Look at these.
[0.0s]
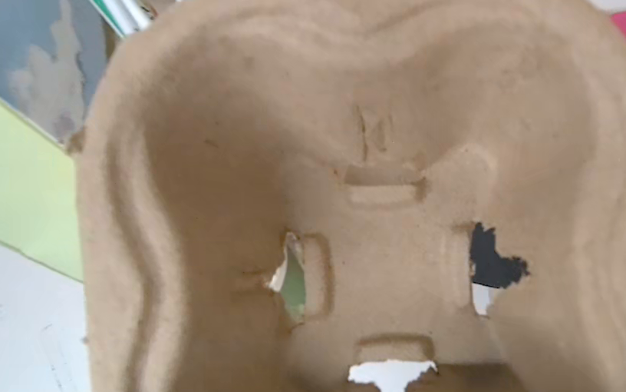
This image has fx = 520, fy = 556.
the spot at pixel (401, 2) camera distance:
0.092 meters
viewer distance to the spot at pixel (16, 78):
0.323 meters
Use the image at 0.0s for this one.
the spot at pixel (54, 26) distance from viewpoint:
0.364 meters
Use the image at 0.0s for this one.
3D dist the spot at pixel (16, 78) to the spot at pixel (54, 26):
0.056 meters
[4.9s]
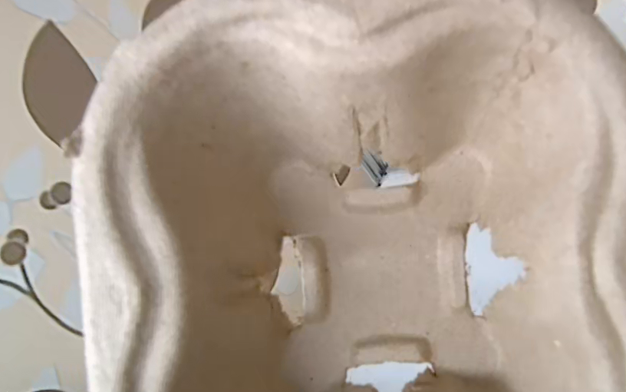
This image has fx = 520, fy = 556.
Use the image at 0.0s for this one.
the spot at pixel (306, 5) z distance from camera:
0.094 meters
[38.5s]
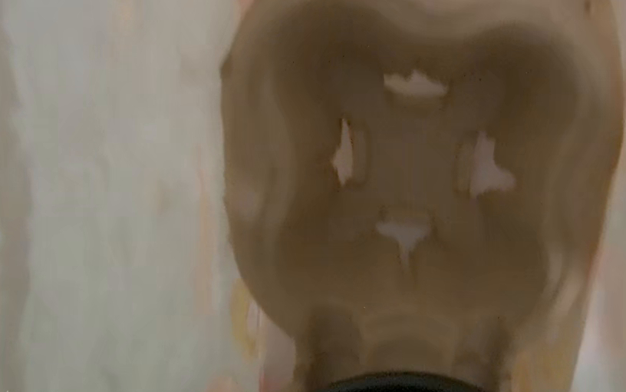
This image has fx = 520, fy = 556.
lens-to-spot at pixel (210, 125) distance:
0.218 meters
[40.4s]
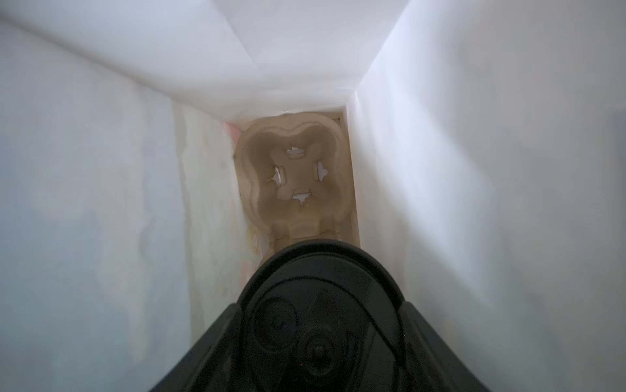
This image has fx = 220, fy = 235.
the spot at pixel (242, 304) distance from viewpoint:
0.082 meters
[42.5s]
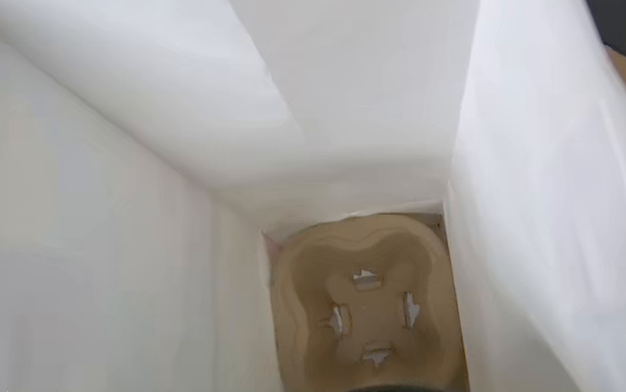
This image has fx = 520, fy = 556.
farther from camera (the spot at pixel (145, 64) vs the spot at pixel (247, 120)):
The spot at pixel (247, 120)
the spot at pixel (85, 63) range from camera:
0.133 meters
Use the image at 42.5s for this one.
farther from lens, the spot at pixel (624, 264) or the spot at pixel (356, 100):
The spot at pixel (356, 100)
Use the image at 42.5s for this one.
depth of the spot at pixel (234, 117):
0.157 meters
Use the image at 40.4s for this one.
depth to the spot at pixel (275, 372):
0.073 meters
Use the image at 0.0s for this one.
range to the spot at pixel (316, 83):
0.104 meters
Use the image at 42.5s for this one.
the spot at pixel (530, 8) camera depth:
0.099 meters
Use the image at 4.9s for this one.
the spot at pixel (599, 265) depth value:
0.088 meters
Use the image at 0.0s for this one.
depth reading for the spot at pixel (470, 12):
0.091 meters
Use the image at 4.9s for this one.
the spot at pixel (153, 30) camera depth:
0.101 meters
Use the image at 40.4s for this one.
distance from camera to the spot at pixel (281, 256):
0.083 meters
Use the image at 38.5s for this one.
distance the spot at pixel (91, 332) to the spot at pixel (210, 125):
0.095 meters
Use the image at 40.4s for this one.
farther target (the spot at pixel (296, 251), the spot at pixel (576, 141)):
The spot at pixel (296, 251)
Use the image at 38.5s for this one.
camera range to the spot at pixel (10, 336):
0.232 meters
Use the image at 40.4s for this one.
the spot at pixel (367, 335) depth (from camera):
0.074 meters
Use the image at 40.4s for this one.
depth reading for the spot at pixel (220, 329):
0.071 meters
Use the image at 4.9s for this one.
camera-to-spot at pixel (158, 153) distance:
0.105 meters
